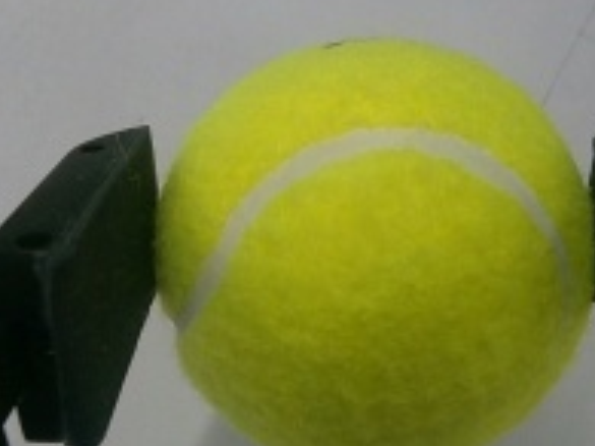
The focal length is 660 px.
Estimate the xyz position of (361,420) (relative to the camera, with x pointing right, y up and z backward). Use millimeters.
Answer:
(8, -23, -77)

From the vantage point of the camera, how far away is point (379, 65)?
0.263ft

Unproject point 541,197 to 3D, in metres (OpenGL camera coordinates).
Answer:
(0.029, 0.003, -0.076)

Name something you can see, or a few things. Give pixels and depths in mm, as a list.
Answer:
- yellow tennis ball (376, 252): 71 mm

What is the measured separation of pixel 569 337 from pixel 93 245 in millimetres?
61

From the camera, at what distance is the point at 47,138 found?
18.9cm

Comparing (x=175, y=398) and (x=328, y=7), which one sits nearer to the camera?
(x=175, y=398)

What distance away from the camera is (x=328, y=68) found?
8.1 centimetres

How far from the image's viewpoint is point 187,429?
0.166m

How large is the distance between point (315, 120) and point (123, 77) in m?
0.134

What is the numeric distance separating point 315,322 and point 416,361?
0.012 meters

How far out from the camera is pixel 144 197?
10.1cm

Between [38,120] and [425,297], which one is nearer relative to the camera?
[425,297]

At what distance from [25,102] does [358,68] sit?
141 mm

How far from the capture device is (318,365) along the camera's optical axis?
0.074m

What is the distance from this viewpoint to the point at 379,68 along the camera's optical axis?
80 mm

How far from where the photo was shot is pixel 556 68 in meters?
0.201

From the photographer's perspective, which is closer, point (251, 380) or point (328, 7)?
point (251, 380)
